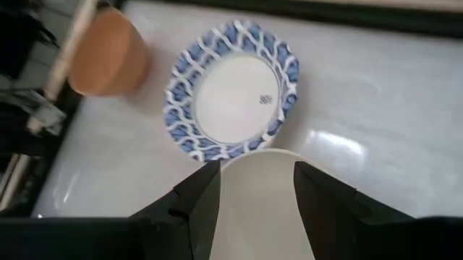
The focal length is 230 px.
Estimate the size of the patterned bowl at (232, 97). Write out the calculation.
Actual span ≈ 18.7 cm
Edges: (188, 155), (268, 32)
Span in pixels = √((268 − 188)² + (155 − 32)²) = 147 px
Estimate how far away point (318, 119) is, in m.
0.275
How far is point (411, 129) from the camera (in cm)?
23.0
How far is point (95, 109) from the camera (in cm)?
50.0
